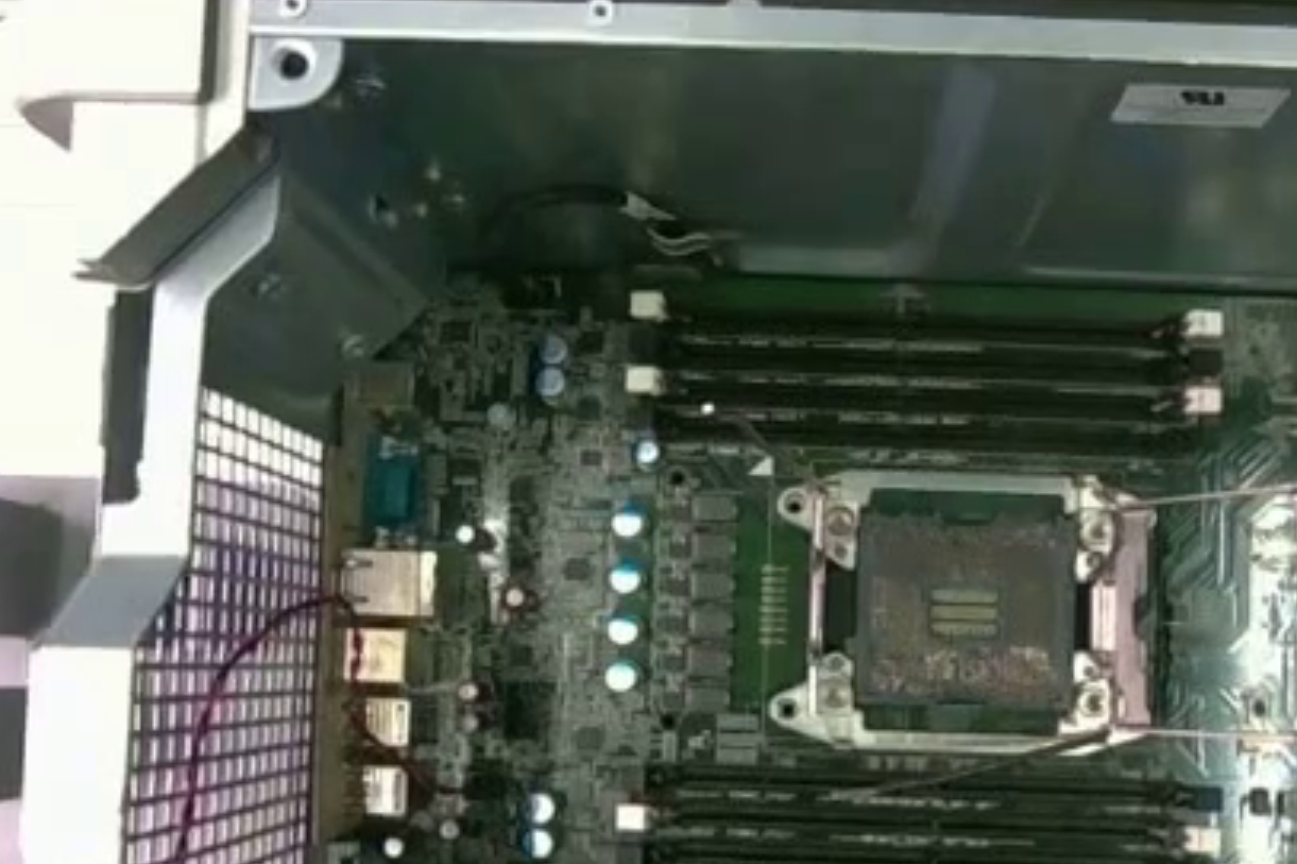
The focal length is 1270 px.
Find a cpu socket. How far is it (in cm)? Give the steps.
Position in the image: (976, 600)
Opposite edges: (812, 610), (1137, 615)
Apparent span = √((1137 - 812)² + (615 - 610)²) = 325 px
Actual span ≈ 8.7 cm
Distance from the camera = focal length · actual span / apparent span = 1270 · 8.7 / 325 = 34.0 cm
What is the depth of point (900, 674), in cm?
34.2
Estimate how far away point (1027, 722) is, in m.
0.34
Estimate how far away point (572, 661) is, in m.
0.35
